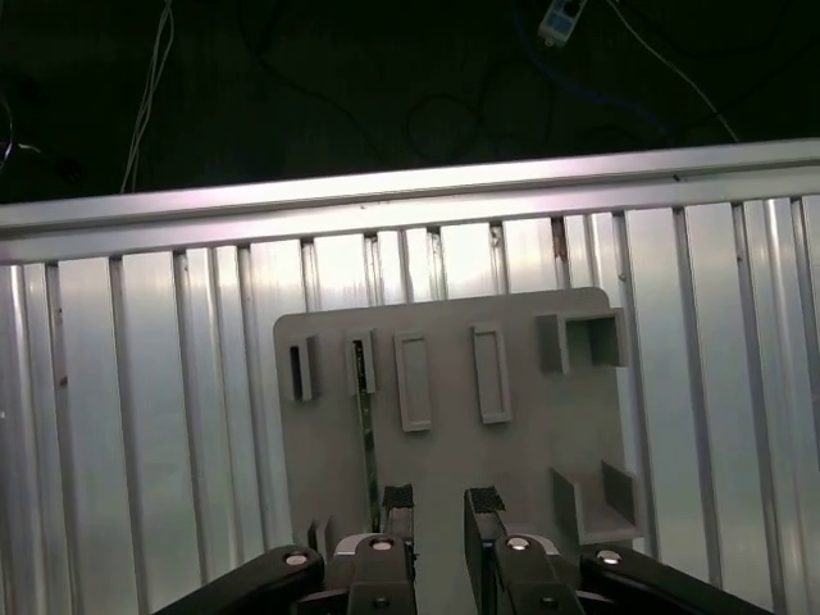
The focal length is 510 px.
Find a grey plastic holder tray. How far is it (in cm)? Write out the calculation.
Location: (493, 390)
Edges: (287, 471), (621, 441)
Size in the image = sqrt((621 - 287)^2 + (471 - 441)^2) = 335 px
Physical size ≈ 20.6 cm
Depth = focal length * physical size / size in the image = 510 * 20.6 / 335 = 31.4 cm
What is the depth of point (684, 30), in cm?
118.6
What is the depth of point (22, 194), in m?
1.123
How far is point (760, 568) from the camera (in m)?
0.319
